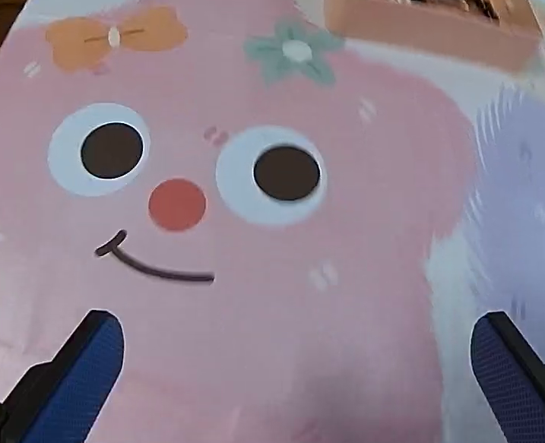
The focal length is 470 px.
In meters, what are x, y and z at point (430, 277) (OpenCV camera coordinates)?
(0.096, 0.035, 0.273)

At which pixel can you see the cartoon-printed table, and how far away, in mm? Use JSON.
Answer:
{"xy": [217, 360], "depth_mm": 243}

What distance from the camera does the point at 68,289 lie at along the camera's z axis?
24.8cm

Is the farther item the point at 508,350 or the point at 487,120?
the point at 487,120

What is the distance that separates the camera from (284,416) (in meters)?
0.234

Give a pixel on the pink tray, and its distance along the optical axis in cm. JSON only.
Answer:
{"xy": [435, 30], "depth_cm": 32.3}

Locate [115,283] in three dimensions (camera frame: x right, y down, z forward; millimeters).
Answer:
(-88, 35, 252)

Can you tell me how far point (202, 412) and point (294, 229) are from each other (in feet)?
0.385

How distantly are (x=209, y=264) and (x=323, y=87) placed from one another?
0.151m

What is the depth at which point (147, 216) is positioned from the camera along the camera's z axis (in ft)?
0.885

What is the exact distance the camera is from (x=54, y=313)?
241 millimetres

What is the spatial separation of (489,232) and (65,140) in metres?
0.288

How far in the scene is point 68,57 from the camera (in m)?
0.310

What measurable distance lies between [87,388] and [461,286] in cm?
23.9

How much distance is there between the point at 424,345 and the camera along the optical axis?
0.256 m

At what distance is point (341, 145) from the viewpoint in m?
0.304

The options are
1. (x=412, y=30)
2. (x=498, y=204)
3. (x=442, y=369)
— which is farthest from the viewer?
(x=412, y=30)

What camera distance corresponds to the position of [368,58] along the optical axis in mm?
337

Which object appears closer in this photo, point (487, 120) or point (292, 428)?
point (292, 428)
